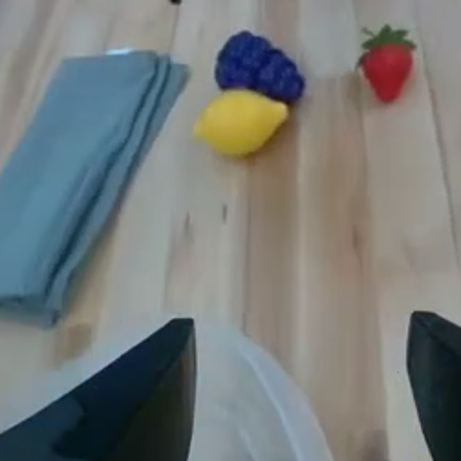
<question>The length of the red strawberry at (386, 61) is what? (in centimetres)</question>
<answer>4 centimetres</answer>
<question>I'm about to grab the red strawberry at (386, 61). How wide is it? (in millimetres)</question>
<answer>32 millimetres</answer>
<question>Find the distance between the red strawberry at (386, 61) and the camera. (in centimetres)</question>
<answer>38 centimetres</answer>
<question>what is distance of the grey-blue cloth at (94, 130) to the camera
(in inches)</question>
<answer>18 inches</answer>
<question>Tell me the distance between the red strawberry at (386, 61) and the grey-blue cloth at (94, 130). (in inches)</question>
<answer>9 inches</answer>
